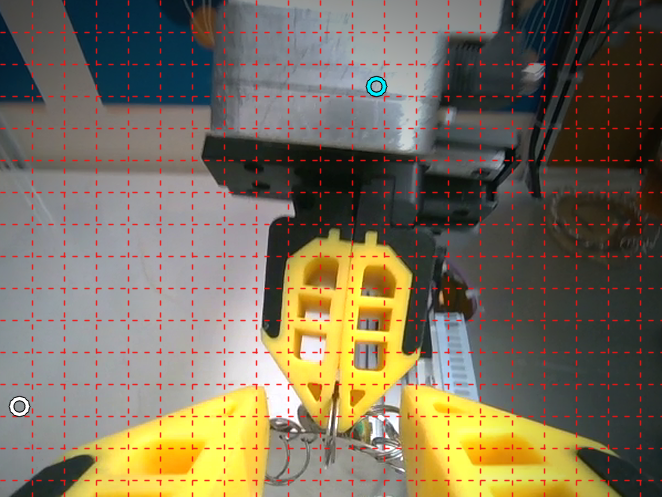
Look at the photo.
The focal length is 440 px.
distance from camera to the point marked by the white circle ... 20in
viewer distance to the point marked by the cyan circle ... 3in
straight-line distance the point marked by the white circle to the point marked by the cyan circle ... 24in
